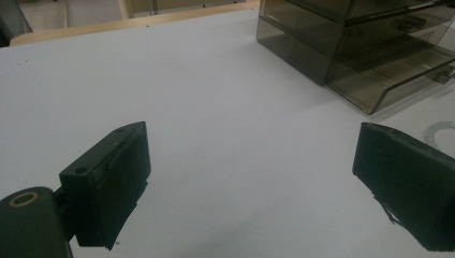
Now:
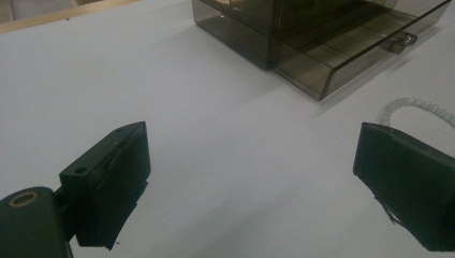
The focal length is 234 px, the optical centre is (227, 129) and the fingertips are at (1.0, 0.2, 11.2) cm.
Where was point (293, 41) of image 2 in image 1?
[348, 63]
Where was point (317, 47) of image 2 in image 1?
[366, 71]
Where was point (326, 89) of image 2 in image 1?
[378, 105]
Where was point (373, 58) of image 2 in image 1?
[419, 85]
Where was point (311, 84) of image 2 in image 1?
[363, 100]
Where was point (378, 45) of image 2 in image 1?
[424, 75]
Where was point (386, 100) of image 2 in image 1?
[431, 121]
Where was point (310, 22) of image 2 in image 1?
[364, 48]
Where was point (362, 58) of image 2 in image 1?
[410, 83]
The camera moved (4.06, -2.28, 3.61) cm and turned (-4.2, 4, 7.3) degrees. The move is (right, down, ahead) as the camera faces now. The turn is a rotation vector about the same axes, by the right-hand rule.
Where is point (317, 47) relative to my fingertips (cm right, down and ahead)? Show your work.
In image 1: (366, 71)
Lens distortion: small, but the shift is too small to rely on once the turn is undone
Depth: about 24.8 cm
Right of the camera = (x - centre x) * depth / focal length = (317 - 227) * 24.8 / 234 = 9.5 cm
Down from the camera = (y - centre y) * depth / focal length = (47 - 129) * 24.8 / 234 = -8.7 cm
Offset = (right, down, depth) - fingertips = (9.5, -8.7, 24.8) - (1.0, 0.2, 11.2) = (8.5, -8.9, 13.6) cm
Is that point where the fingertips would close? no
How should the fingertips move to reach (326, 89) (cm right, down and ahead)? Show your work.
In image 1: (378, 105)
Lens distortion: small
With the camera's turn undone = (378, 105) rotated by (4.2, -4, -7.3) degrees = (352, 71)
Parallax in x = 352 - 326 = 26 px
Pixels from centre = 352 - 227 = 125 px
Depth = (focal length * move right - pixels from centre * move ahead) / parallax = (234 * 4.06 - 125 * 3.61) / 26 = (950.04 - 451.25) / 26 = 498.79 / 26 = 19.2 cm
Right of the camera = (x - centre x) * depth / focal length = (326 - 227) * 19.2 / 234 = 8.1 cm
Down from the camera = (y - centre y) * depth / focal length = (89 - 129) * 19.2 / 234 = -3.3 cm
Offset = (right, down, depth) - fingertips = (8.1, -3.3, 19.2) - (1.0, 0.2, 11.2) = (7.1, -3.5, 8.0) cm
Is that point where the fingertips would close? no
